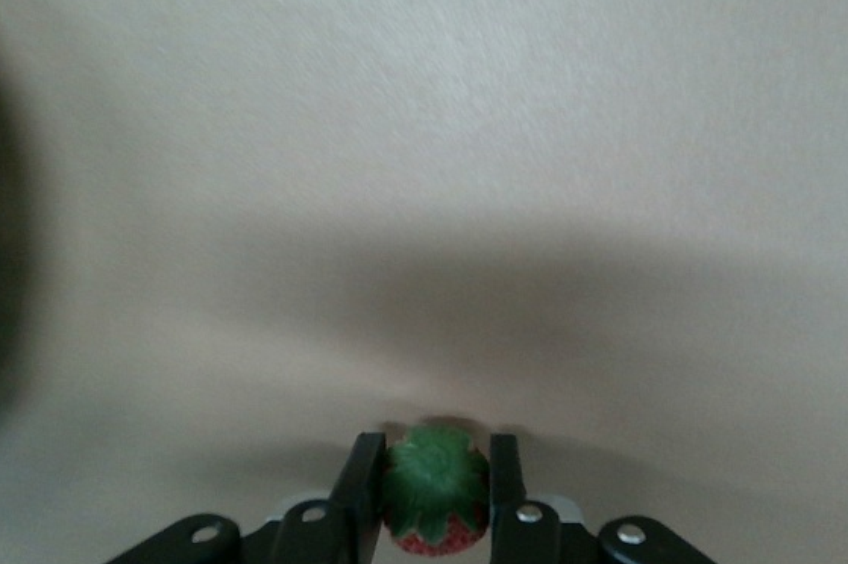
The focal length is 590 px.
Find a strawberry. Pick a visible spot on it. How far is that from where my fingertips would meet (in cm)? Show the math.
Where the fingertips would meet: at (435, 469), depth ≈ 16.4 cm
Strawberry: at (434, 476), depth ≈ 14.3 cm
Ahead = object depth - fingertip depth = 14.3 - 16.4 = -2.1 cm
Right of the fingertips ≈ 0.1 cm
Down from the fingertips ≈ -0.6 cm
Straight-line distance = sqrt(ahead^2 + right^2 + down^2) = sqrt((-2.1)^2 + 0.1^2 + (-0.6)^2) = 2.2 cm
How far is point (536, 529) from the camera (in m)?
0.113
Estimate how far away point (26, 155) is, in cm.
15.9
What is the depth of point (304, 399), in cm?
16.7
